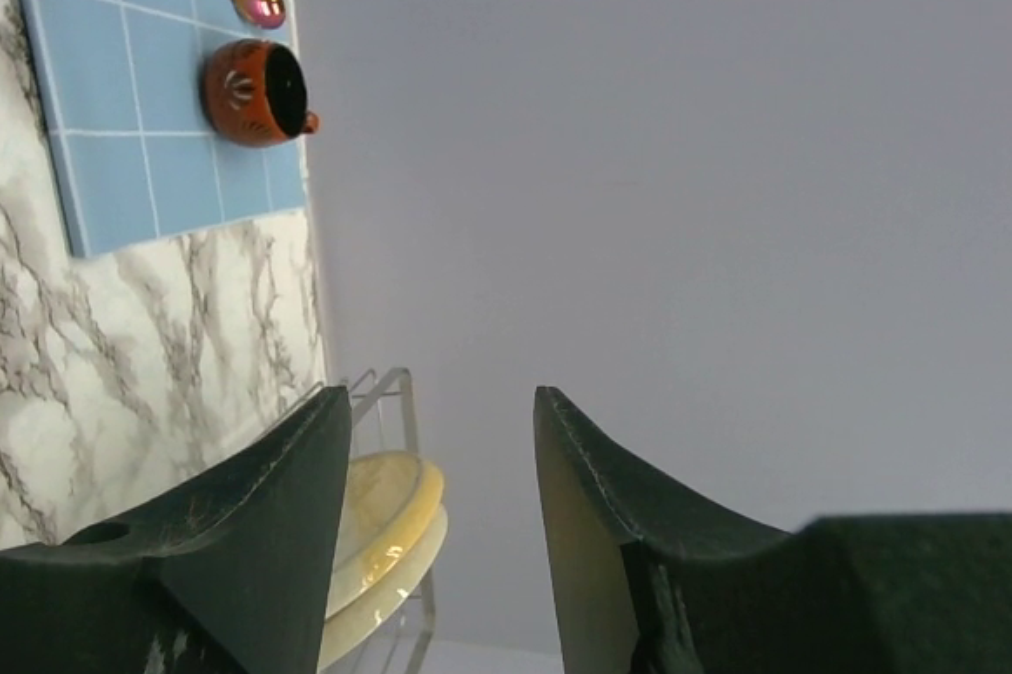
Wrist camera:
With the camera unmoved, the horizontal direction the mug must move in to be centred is right.
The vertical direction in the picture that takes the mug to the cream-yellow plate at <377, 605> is down.
